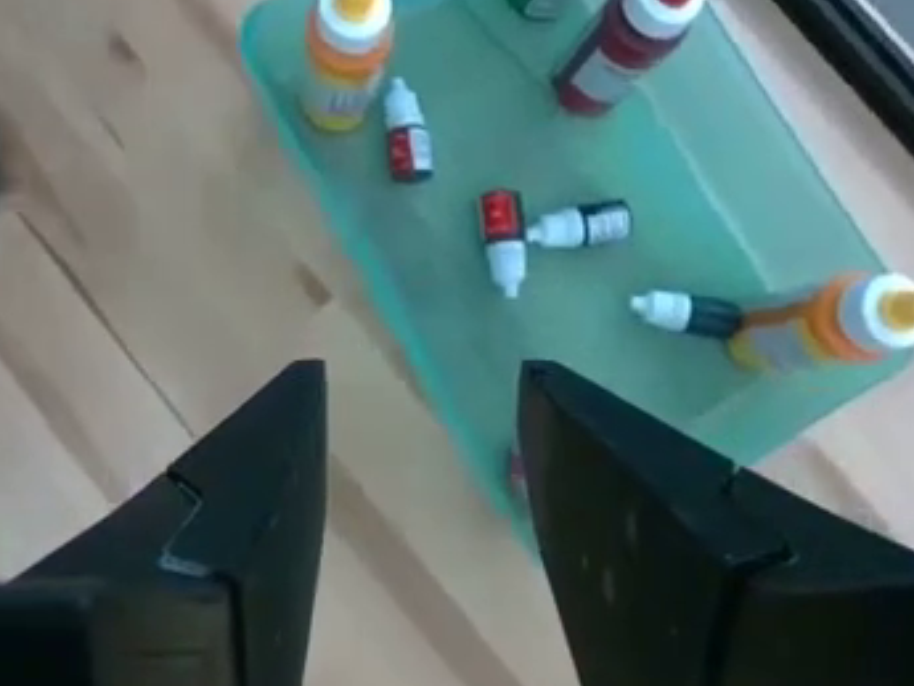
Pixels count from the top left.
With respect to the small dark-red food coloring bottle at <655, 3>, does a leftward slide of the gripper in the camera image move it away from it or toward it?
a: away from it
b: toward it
a
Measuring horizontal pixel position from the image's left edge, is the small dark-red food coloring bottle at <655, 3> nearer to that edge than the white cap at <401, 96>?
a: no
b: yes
a
